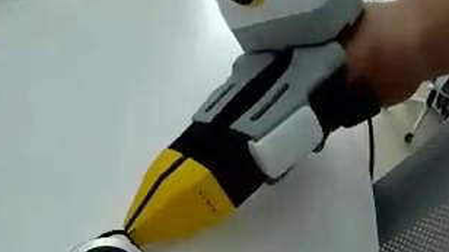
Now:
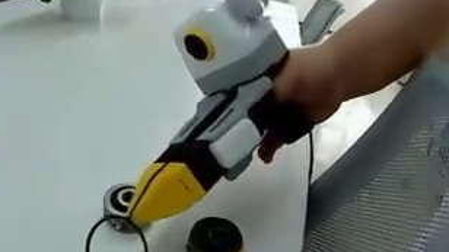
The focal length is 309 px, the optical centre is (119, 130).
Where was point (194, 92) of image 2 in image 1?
[193, 51]
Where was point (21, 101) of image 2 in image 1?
out of view
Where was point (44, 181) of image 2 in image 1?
out of view
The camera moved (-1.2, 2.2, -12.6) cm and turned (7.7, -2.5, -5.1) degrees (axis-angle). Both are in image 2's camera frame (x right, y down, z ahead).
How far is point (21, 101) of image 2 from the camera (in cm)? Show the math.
Same point in image 1: out of view, so can't triangulate
Estimated depth ≈ 42.5 cm
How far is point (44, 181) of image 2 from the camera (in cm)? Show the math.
Same point in image 1: out of view, so can't triangulate
Estimated depth ≈ 28.7 cm
